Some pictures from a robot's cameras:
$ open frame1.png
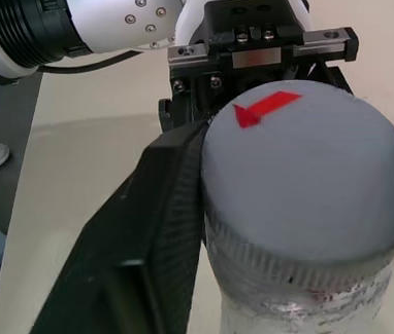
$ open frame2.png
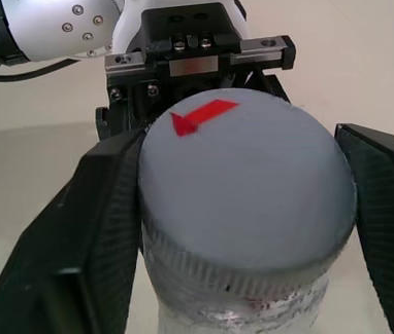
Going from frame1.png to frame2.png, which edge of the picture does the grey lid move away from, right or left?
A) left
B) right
B) right
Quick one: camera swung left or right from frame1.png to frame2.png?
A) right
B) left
A) right
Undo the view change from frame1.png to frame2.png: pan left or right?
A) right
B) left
B) left
